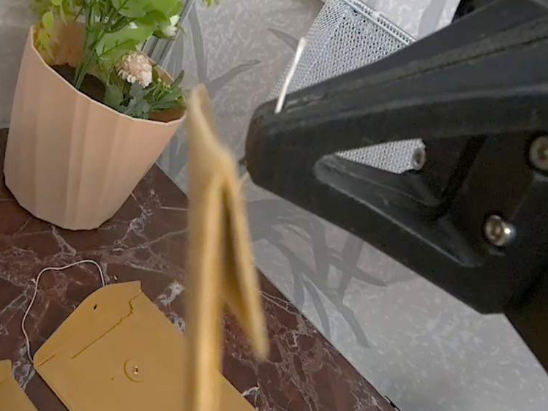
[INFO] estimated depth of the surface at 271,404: 0.595 m
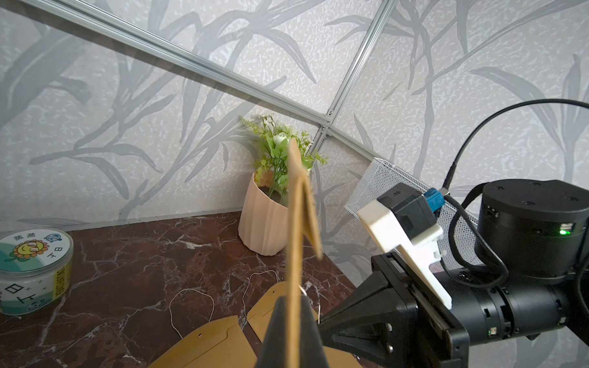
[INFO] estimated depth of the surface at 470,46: 0.609 m
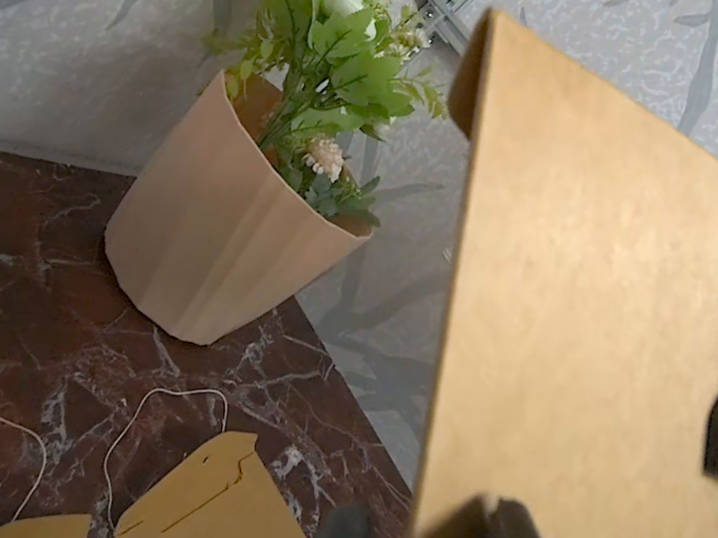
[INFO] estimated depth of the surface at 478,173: 0.093 m
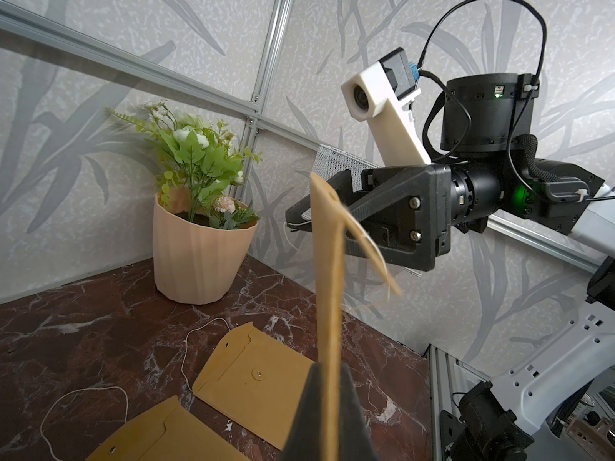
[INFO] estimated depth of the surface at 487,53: 0.554 m
